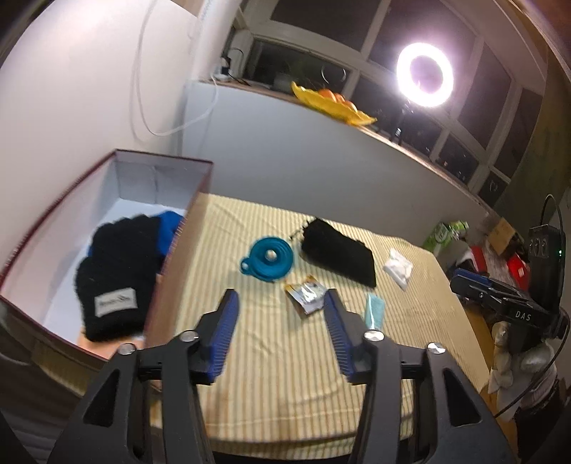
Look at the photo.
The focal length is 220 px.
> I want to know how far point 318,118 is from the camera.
0.568 metres
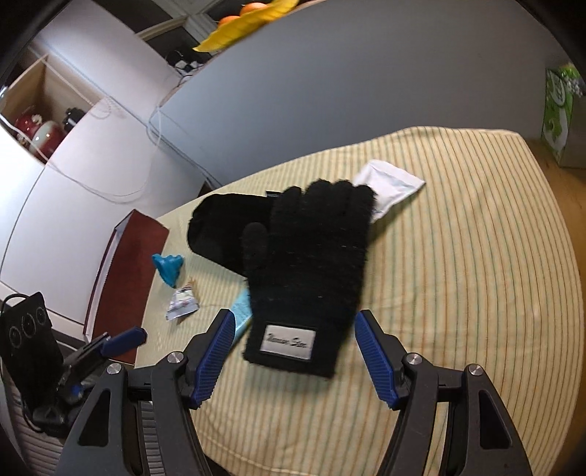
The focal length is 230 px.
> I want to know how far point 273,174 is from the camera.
0.310 metres
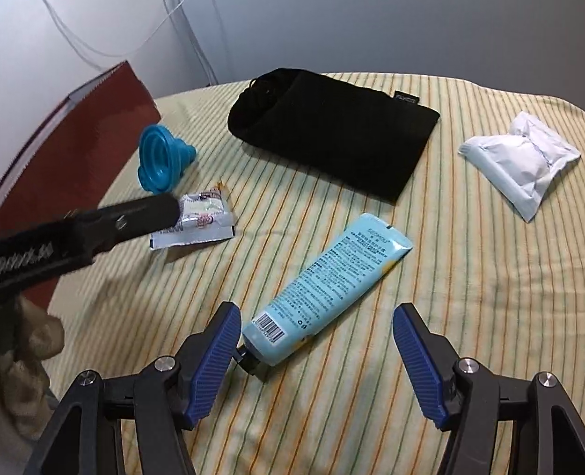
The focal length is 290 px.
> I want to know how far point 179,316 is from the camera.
0.169 metres
